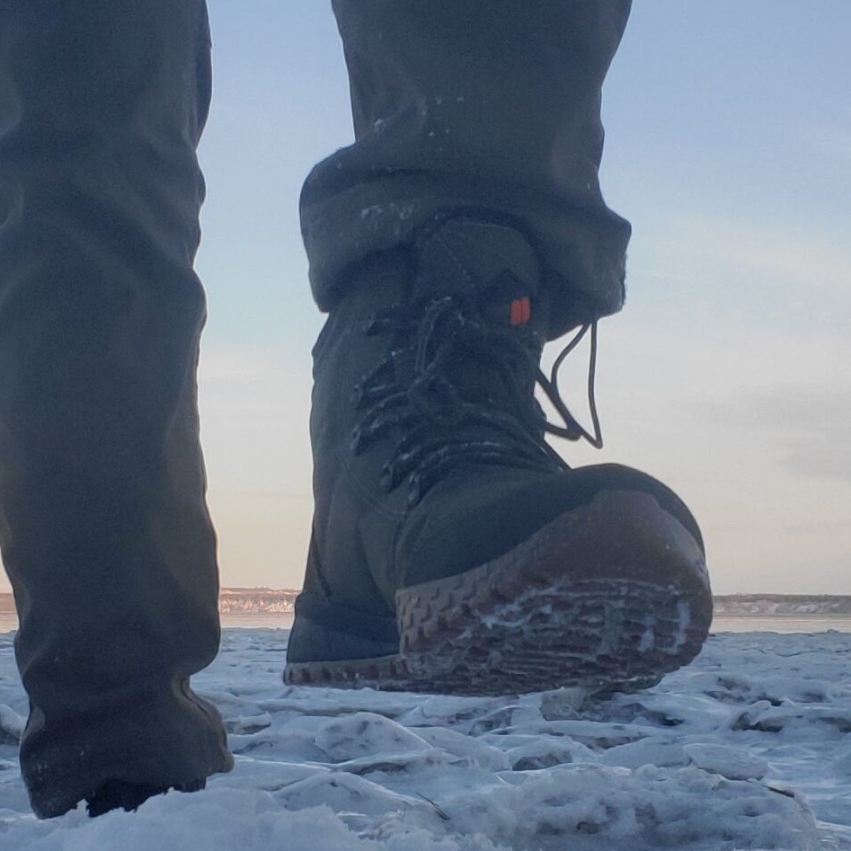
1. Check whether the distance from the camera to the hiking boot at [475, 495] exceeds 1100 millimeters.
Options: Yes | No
No
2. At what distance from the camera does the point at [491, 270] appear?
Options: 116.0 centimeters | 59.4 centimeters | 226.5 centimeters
59.4 centimeters
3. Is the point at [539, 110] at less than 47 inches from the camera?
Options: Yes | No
Yes
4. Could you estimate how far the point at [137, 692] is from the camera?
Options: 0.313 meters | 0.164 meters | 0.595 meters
0.595 meters
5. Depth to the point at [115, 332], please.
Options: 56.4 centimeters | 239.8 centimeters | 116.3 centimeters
56.4 centimeters
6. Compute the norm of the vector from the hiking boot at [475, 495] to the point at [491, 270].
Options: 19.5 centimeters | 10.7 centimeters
10.7 centimeters
